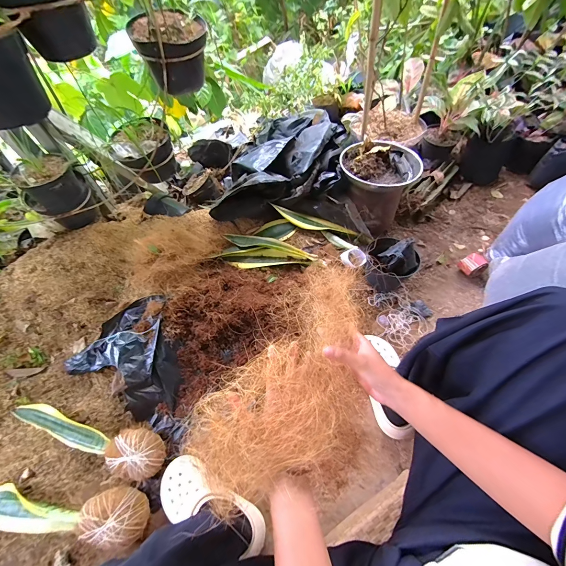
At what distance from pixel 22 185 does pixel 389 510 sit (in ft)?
3.74

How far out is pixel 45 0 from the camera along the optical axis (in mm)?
565

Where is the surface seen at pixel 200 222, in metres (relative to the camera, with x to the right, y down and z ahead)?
(-0.285, -0.210, 0.978)

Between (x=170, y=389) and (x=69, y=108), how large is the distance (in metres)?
1.15

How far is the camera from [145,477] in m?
0.63

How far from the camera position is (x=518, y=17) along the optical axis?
146.9 cm

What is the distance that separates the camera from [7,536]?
61.9cm

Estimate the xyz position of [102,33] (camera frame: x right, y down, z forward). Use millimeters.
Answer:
(-1026, -1421, 1604)

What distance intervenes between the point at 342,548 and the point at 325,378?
25.3cm

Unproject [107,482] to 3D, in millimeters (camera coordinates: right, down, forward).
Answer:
(-417, 475, 671)

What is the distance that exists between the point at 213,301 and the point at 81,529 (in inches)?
21.09

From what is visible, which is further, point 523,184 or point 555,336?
point 523,184

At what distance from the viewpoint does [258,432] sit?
34.2 cm

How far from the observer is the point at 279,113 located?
1134mm

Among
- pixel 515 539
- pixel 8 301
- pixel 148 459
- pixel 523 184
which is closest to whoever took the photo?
pixel 515 539

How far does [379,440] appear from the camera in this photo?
0.68 m

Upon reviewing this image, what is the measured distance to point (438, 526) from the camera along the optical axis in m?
0.35

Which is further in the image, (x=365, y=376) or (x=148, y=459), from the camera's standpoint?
(x=148, y=459)

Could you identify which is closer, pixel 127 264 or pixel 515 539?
pixel 515 539

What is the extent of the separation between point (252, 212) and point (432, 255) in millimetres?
641

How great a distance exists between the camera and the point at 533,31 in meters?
1.55

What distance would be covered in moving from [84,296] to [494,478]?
3.149 ft

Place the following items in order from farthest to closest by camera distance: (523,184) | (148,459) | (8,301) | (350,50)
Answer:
(350,50), (523,184), (8,301), (148,459)
